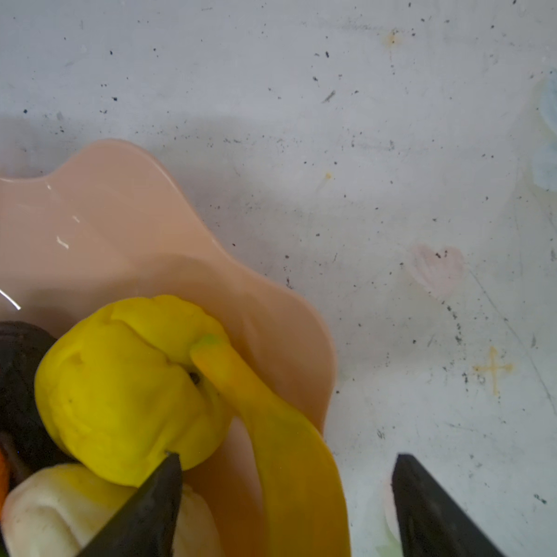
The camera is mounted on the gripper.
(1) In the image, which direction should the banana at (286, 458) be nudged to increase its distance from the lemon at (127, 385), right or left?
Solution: right
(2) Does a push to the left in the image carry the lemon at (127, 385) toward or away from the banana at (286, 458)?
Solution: away from
